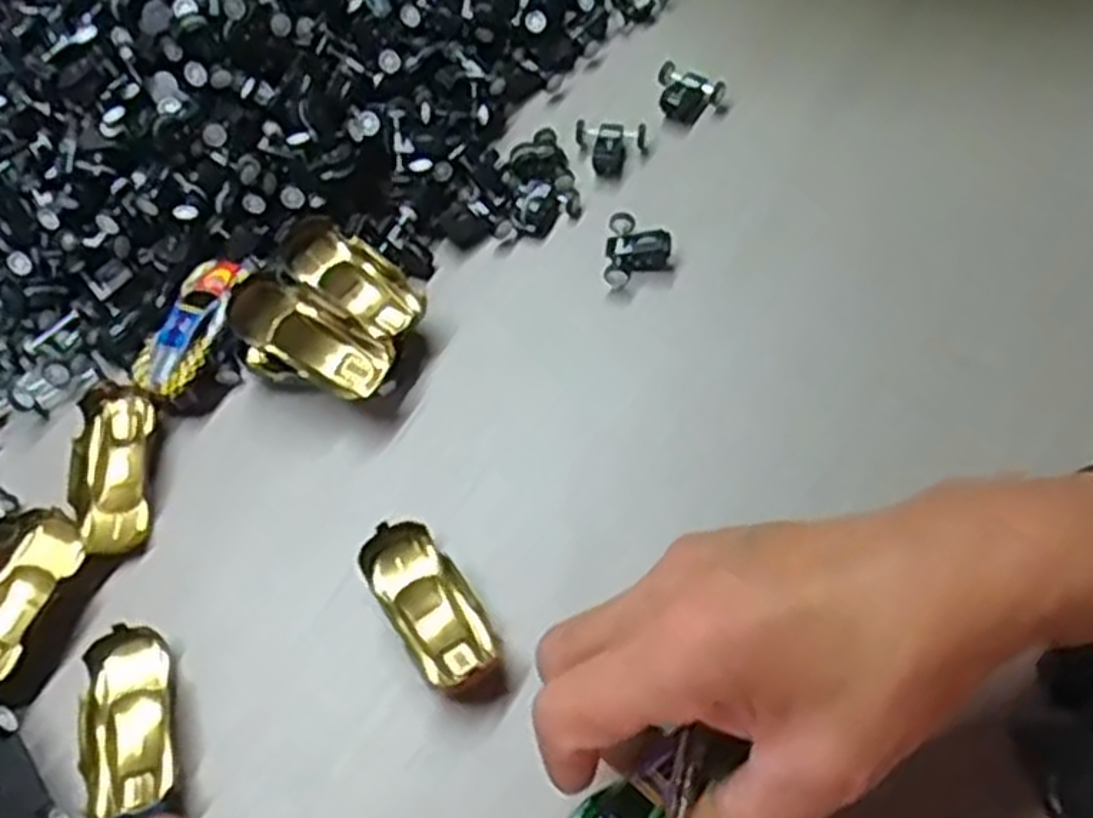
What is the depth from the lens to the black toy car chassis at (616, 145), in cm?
46.0
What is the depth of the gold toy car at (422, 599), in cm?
34.8
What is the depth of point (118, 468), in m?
0.381
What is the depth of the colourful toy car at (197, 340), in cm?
40.9
